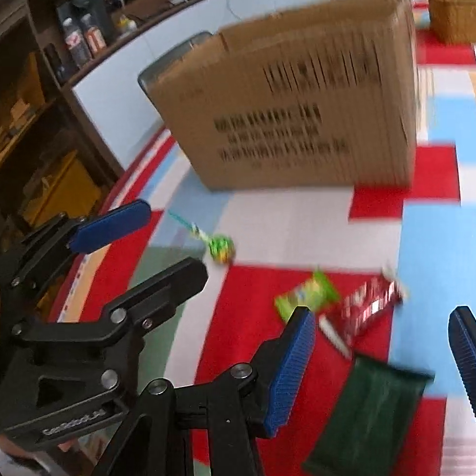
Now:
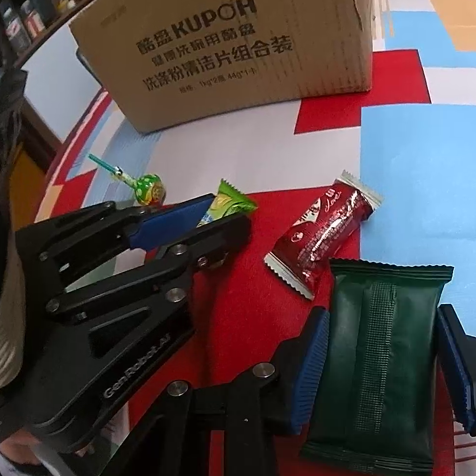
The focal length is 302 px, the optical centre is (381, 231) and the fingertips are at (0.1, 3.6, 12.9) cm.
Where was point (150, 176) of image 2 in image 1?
[224, 238]
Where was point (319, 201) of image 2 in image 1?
[365, 286]
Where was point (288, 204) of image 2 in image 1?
[341, 282]
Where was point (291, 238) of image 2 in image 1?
[341, 313]
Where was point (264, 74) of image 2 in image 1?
[324, 166]
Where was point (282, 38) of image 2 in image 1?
[341, 142]
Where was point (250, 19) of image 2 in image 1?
[314, 122]
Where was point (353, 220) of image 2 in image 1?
[388, 305]
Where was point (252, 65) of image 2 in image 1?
[315, 158]
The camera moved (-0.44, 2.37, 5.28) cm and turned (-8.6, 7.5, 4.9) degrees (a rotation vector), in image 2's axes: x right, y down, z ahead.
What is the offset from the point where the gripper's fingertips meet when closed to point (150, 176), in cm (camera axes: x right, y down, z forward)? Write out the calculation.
Same point in image 1: (224, 238)
Lens distortion: too large to triangulate
Depth by eye ≈ 16.3 cm
Right of the camera ≈ -16.2 cm
Down from the camera ≈ -3.8 cm
Offset = (right, down, depth) - fingertips = (-16.2, -3.8, 16.3) - (0.1, 3.6, 12.9) = (-16.3, -7.4, 3.4) cm
If I closed now, would that point be between the fingertips? no
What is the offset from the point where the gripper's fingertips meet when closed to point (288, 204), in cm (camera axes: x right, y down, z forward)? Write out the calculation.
Same point in image 1: (341, 282)
Lens distortion: small
Without the rotation = (341, 282) rotated by (8.6, -7.5, -4.9) degrees = (303, 242)
Shift in y = 242 - 204 = 38 px
Pixels from centre = 242 - 231 = 11 px
Depth = (focal length × move down - pixels from centre × move ahead) / shift = (302 × 2.37 - 11 × 5.28) / 38 = (715.74 - 58.08) / 38 = 657.66 / 38 = 17.3 cm
Right of the camera ≈ -5.5 cm
Down from the camera ≈ -1.6 cm
Offset = (right, down, depth) - fingertips = (-5.5, -1.6, 17.3) - (0.1, 3.6, 12.9) = (-5.6, -5.2, 4.4) cm
If I closed now, would that point be between the fingertips? no
